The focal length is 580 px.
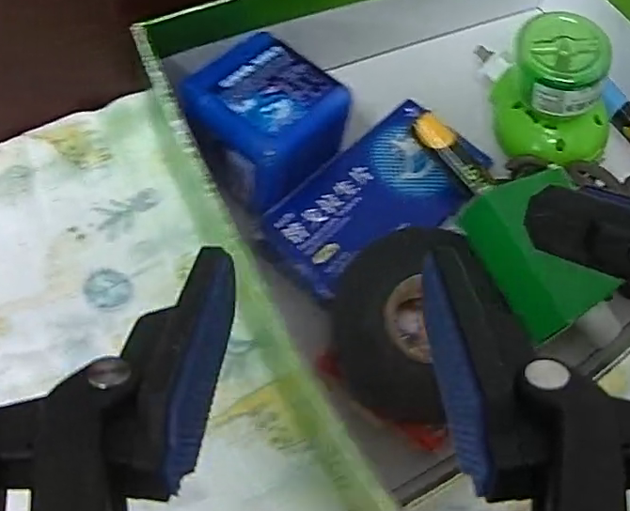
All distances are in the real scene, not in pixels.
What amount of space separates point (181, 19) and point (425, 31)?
0.511ft

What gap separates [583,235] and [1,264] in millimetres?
231

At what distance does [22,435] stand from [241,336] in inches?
6.39

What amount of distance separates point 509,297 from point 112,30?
0.196 m

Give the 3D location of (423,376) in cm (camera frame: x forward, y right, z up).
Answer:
(19.6, 3.7, -4.3)

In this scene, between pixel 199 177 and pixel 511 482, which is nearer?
pixel 511 482

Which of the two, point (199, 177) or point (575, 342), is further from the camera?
point (575, 342)

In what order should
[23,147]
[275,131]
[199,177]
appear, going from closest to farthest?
1. [199,177]
2. [275,131]
3. [23,147]

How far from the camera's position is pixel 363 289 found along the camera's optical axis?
207 mm

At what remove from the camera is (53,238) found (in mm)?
243

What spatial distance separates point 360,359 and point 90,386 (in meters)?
0.127

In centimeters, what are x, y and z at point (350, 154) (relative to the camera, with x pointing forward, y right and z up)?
(25.8, 1.6, 4.6)

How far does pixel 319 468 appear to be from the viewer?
214 millimetres

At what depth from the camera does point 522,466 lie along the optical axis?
7.2 cm

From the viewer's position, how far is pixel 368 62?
308 millimetres

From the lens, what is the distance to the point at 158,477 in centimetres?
7.3

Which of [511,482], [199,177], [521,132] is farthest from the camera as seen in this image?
[521,132]

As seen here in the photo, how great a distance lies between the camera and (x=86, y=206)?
252 mm

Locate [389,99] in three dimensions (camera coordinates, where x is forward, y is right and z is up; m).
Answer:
(0.298, 0.040, 0.083)

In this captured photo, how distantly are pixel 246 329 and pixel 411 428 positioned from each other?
7.8 centimetres

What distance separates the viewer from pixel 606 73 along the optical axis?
21.5 cm

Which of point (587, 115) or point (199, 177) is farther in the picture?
point (587, 115)

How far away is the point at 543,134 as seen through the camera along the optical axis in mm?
255
